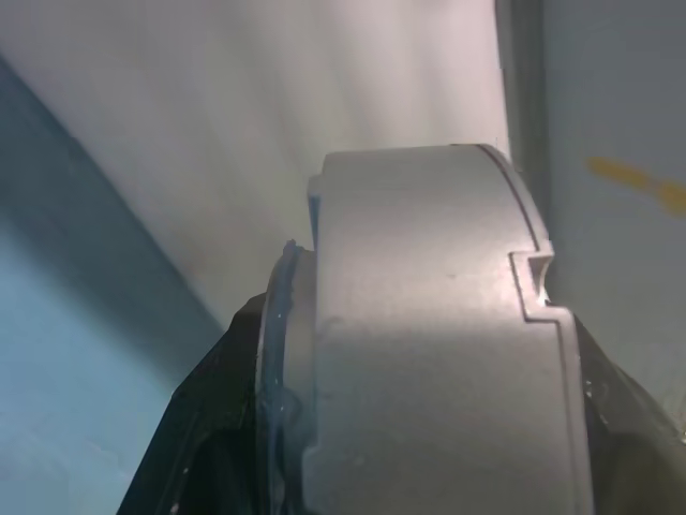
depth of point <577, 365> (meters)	0.059
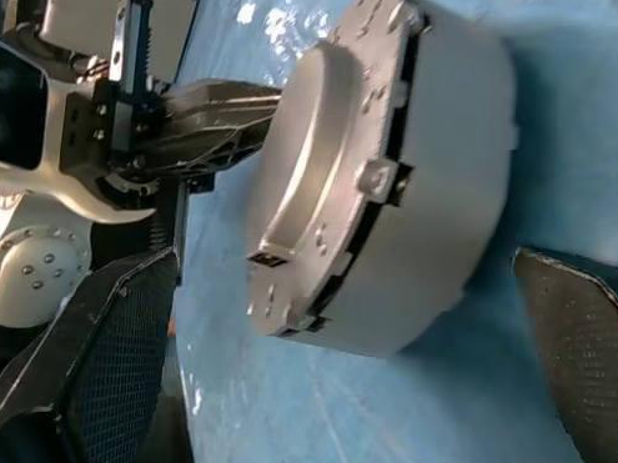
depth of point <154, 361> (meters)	0.084
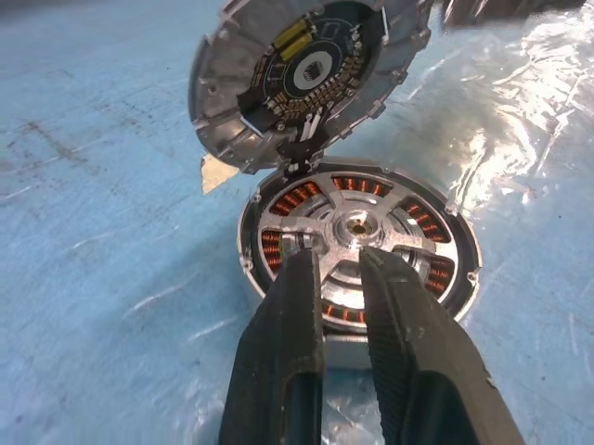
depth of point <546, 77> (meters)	0.321
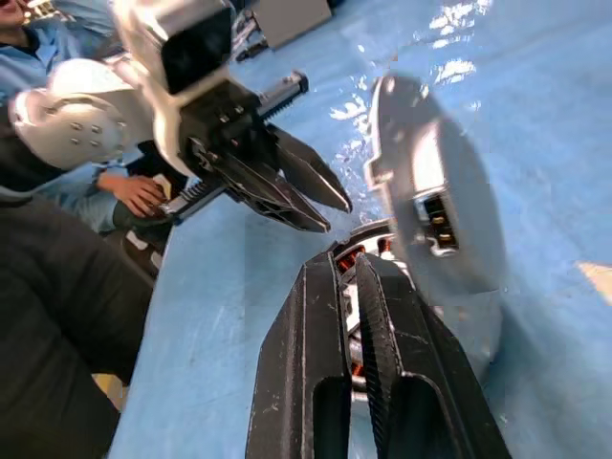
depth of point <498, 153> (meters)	0.243
